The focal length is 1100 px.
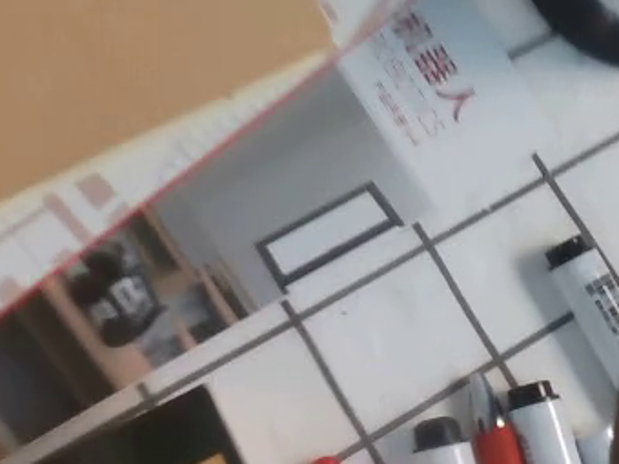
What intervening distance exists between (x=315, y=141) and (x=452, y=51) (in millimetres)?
54

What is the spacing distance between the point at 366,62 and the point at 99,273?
105 millimetres

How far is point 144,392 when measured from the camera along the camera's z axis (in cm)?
30.2

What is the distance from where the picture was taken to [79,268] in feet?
0.96

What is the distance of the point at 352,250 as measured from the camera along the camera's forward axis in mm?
322

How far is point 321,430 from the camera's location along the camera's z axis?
0.31 m

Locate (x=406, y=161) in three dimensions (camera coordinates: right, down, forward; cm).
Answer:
(2.9, -2.1, 33.2)

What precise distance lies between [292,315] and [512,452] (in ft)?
0.23

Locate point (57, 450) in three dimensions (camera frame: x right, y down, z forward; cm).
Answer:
(-6.6, 5.7, 29.0)

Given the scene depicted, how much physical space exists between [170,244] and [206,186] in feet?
0.07

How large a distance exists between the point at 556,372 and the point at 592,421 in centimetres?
1.7

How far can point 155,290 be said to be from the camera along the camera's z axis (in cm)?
30.4

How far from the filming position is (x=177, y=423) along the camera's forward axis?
10.59 inches

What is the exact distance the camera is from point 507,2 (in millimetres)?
351

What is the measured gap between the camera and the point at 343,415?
31.0 centimetres

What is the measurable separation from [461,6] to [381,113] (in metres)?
0.05

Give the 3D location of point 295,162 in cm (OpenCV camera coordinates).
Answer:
(-0.4, -2.0, 32.4)

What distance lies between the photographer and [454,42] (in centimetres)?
34.3
